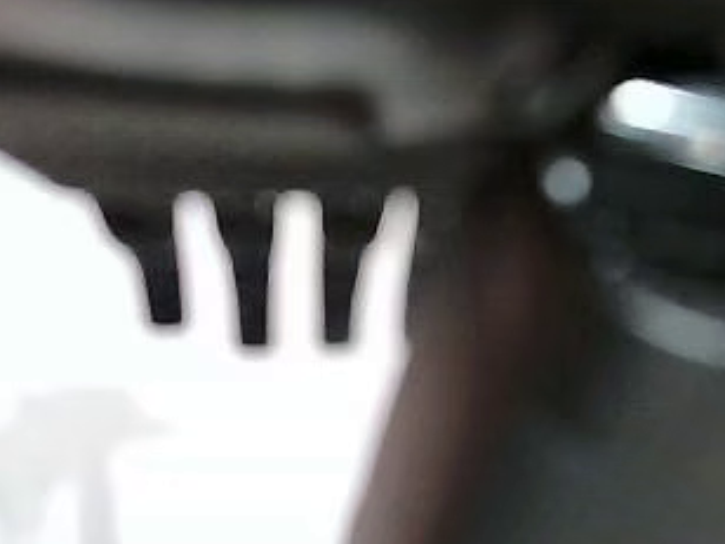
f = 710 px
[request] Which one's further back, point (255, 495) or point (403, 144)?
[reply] Point (255, 495)
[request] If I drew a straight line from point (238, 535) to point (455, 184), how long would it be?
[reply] 510 millimetres
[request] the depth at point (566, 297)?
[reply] 53 millimetres
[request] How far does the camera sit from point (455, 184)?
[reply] 66 millimetres
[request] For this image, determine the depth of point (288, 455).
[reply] 554 millimetres
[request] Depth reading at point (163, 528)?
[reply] 509 millimetres
